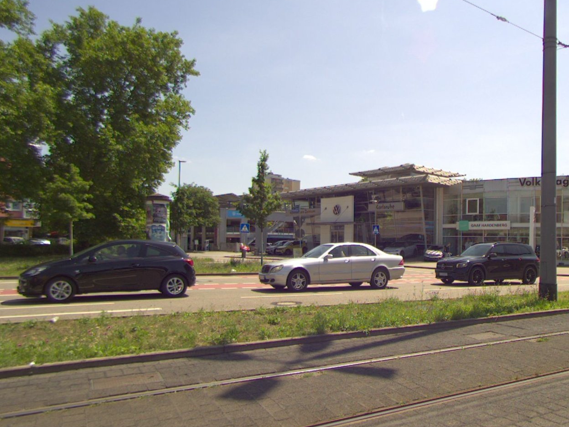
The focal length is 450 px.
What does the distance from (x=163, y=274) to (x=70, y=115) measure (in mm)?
23922

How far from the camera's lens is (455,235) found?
139ft

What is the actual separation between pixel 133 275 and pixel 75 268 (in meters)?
1.26

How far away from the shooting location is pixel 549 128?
1004 cm

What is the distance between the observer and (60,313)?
8.18 meters

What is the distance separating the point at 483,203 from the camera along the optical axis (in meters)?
44.0

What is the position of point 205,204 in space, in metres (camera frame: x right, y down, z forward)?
(-12.75, -1.42, 77.12)

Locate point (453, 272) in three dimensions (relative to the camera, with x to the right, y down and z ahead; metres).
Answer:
(6.25, 2.10, 15.89)

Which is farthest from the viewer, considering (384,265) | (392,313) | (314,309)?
(384,265)

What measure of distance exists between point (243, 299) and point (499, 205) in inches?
1370

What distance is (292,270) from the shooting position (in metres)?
13.6

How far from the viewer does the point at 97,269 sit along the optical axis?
448 inches

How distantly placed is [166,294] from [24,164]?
915 inches

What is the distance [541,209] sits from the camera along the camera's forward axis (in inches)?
393

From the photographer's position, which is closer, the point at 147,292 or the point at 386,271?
the point at 147,292

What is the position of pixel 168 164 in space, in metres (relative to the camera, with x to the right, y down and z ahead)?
(-9.84, -3.95, 40.62)

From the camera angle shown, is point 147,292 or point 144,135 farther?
point 144,135

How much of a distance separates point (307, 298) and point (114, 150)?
25832 millimetres

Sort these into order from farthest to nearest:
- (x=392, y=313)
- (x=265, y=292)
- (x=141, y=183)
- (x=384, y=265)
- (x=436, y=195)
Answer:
(x=436, y=195) → (x=141, y=183) → (x=384, y=265) → (x=265, y=292) → (x=392, y=313)

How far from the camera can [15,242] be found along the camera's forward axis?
37.4m

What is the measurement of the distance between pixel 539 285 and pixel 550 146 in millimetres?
3200

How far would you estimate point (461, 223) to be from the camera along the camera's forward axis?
4041cm

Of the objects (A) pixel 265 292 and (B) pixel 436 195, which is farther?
(B) pixel 436 195
